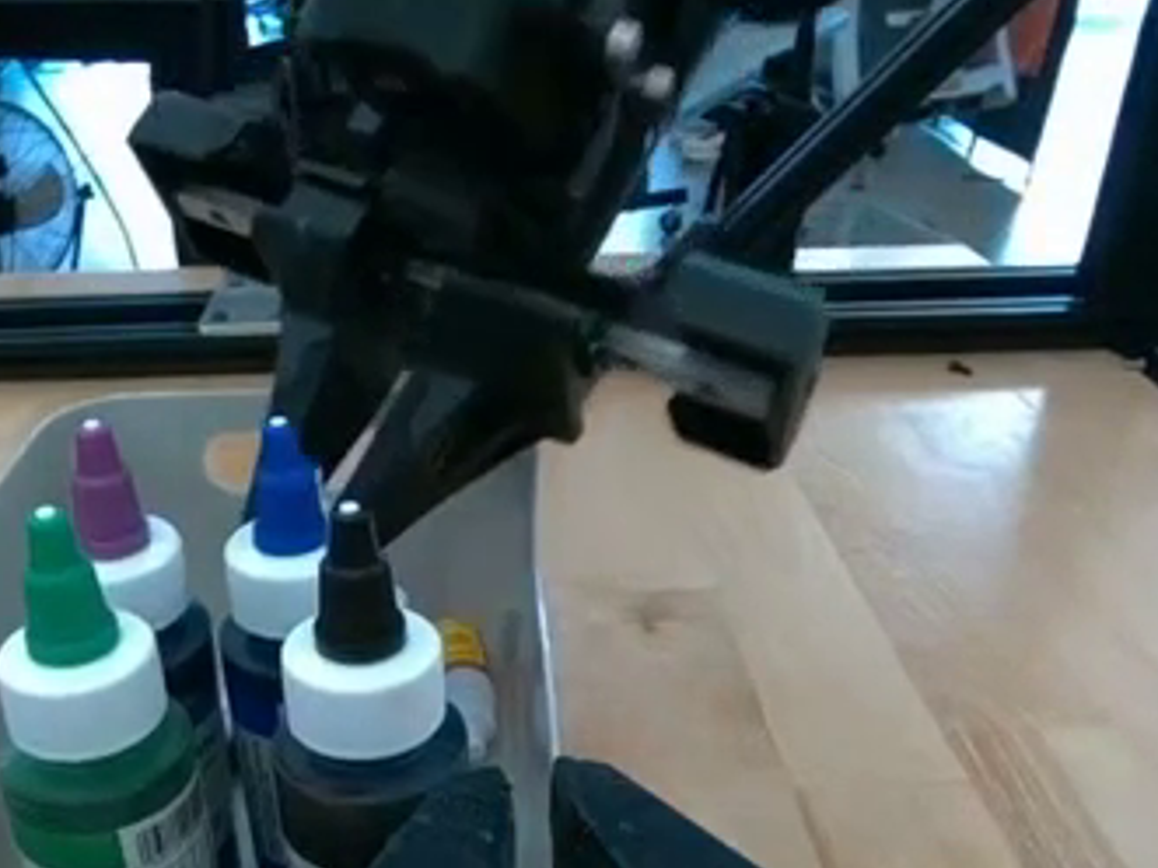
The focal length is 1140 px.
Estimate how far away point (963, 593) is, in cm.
37.0
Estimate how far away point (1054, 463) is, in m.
0.44
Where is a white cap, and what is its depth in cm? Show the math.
Pixel: (369, 708)
Opposite edges: (286, 697), (442, 681)
Apparent span = √((442 - 286)² + (697 - 681)²) = 157 px
Real span ≈ 2.4 cm
Distance from the camera = focal length × real span / apparent span = 1140 × 2.4 / 157 = 17.4 cm
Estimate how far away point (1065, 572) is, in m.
0.38
